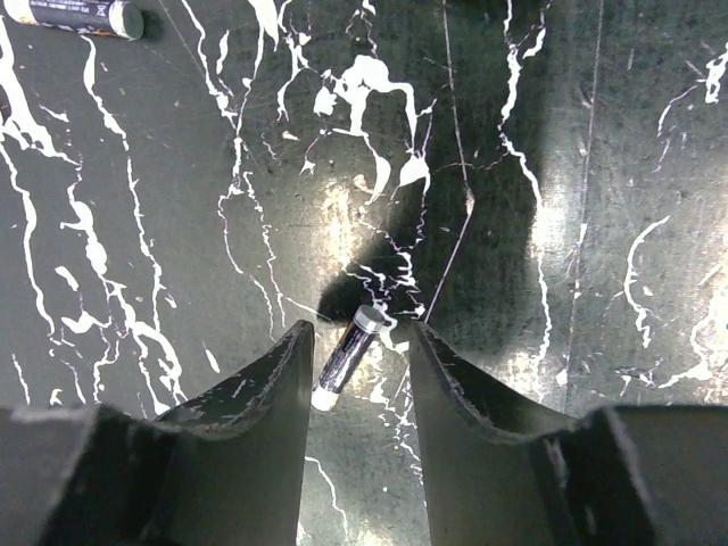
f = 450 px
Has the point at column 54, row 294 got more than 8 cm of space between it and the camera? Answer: yep
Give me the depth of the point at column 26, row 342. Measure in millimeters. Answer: 197
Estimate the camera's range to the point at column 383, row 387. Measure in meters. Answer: 0.16
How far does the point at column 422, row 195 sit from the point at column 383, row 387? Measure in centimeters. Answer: 7
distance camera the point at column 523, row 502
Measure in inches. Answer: 2
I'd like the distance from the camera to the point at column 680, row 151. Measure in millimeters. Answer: 118
